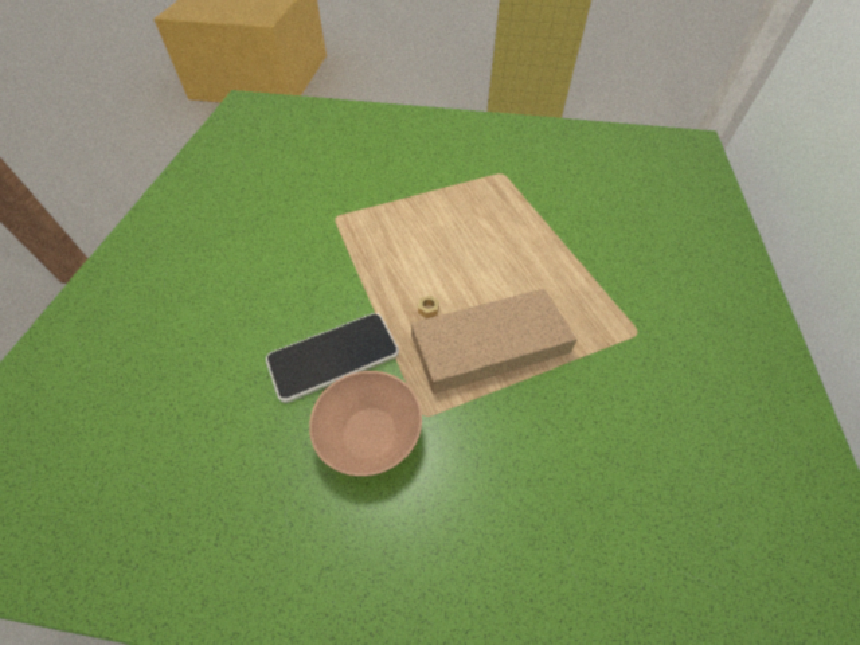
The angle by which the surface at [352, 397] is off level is 48 degrees.
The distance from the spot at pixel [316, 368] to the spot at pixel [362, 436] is 3.9 in.
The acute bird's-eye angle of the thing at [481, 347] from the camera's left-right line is 18 degrees.
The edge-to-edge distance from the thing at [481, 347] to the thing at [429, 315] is 0.8 in.
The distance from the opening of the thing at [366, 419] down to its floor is 1.3 in.
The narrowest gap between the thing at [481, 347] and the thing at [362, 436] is 1.1 in.
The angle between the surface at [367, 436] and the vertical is 90 degrees.
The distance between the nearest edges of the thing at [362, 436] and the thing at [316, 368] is 1.2 in.
